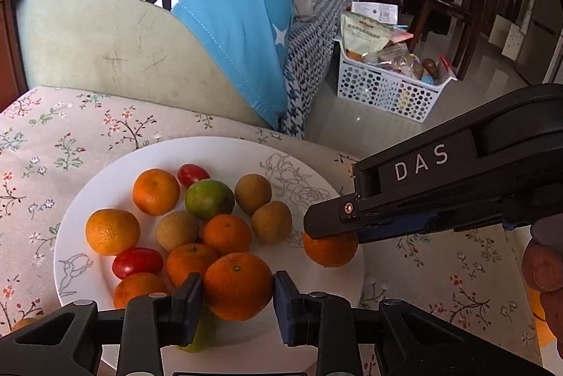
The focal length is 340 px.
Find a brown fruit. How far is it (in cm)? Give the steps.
Pixel: (272, 219)
Edge pixels: (254, 232), (291, 214)
Size in the image = sqrt((291 - 254)^2 + (232 - 214)^2) = 41 px
Real size: about 2.6 cm
Depth = focal length * real size / size in the image = 340 * 2.6 / 41 = 21.6 cm
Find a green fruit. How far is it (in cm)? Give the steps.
Pixel: (208, 198)
Edge pixels: (185, 207), (232, 191)
Size in the image = sqrt((232 - 185)^2 + (207 - 191)^2) = 50 px
Real size: about 3.3 cm
Depth = focal length * real size / size in the image = 340 * 3.3 / 50 = 22.4 cm
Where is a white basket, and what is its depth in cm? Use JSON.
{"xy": [364, 83], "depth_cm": 108.2}
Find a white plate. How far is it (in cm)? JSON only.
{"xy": [249, 347], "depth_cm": 17.4}
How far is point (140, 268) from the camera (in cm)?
18.9
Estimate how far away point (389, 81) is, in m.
1.030
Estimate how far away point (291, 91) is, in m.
0.392
